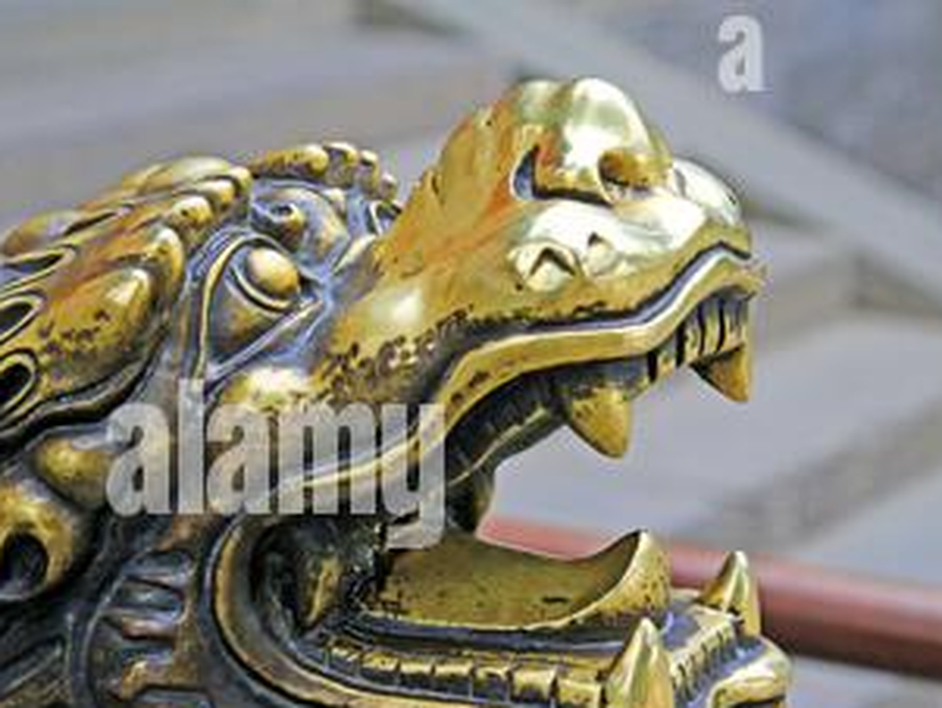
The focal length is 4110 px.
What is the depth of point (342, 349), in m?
1.858
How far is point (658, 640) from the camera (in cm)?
185.4
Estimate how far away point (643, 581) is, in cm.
189.7
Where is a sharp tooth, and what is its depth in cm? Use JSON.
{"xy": [643, 678], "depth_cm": 184.5}
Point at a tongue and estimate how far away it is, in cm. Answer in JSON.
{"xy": [524, 587], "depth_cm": 192.1}
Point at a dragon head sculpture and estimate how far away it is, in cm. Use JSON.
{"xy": [283, 624], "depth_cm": 188.4}
